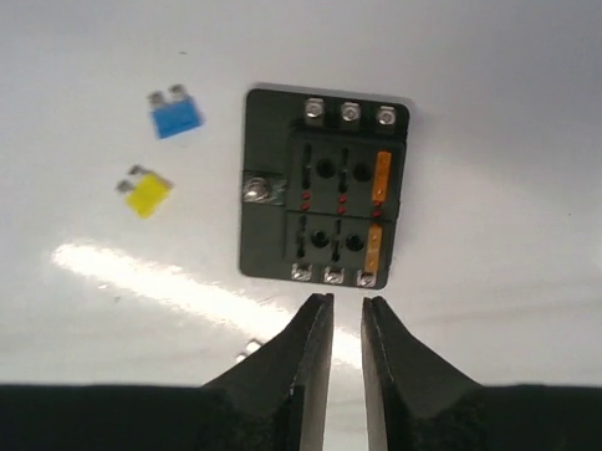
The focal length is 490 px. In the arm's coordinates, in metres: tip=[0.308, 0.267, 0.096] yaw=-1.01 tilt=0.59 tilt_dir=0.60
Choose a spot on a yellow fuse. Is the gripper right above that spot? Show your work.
Yellow fuse: pixel (146, 188)
Going straight down, the gripper lands at: (347, 247)
Error right in the picture ~ -0.092 m
Error up in the picture ~ 0.023 m
Picture right, in the arm's axes = (cos(yaw), sin(yaw)) = (cos(-1.01), sin(-1.01)) = (0.532, -0.847)
Picture up, in the arm's axes = (-sin(yaw), cos(yaw)) = (0.847, 0.532)
Move = error right * picture right + error up * picture up = -0.092 * (0.532, -0.847) + 0.023 * (0.847, 0.532) = (-0.029, 0.090) m
New position = tip + move = (0.308, 0.267) + (-0.029, 0.090) = (0.279, 0.357) m
Distance to move = sqrt((-0.029)**2 + 0.090**2) = 0.095 m
Lined up (within 0.02 m)? 0.095 >= 0.02, so no
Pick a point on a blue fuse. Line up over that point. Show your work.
Blue fuse: pixel (175, 116)
Going straight down, the gripper lands at: (347, 247)
Error right in the picture ~ -0.074 m
Error up in the picture ~ 0.055 m
Picture right, in the arm's axes = (cos(yaw), sin(yaw)) = (cos(-1.01), sin(-1.01)) = (0.532, -0.847)
Picture up, in the arm's axes = (-sin(yaw), cos(yaw)) = (0.847, 0.532)
Move = error right * picture right + error up * picture up = -0.074 * (0.532, -0.847) + 0.055 * (0.847, 0.532) = (0.007, 0.092) m
New position = tip + move = (0.308, 0.267) + (0.007, 0.092) = (0.315, 0.359) m
Distance to move = sqrt(0.007**2 + 0.092**2) = 0.092 m
Lined up before the move (within 0.02 m)? 0.092 >= 0.02, so no
